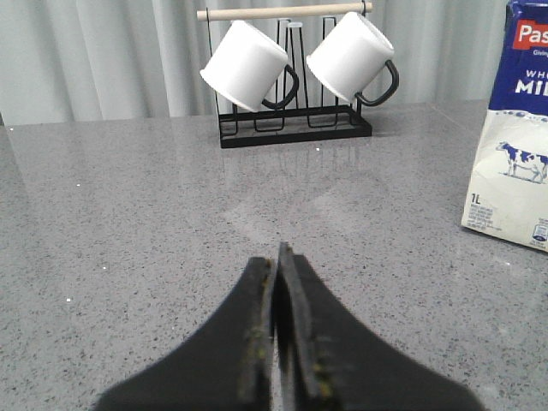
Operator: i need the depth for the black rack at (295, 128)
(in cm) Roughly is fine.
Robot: about 66 cm
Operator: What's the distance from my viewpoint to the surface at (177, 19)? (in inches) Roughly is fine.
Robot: about 27 in
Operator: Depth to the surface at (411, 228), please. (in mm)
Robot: about 395 mm
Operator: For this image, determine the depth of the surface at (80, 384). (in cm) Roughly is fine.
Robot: about 25 cm
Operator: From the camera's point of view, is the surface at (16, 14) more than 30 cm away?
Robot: yes
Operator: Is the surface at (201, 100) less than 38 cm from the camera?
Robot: no
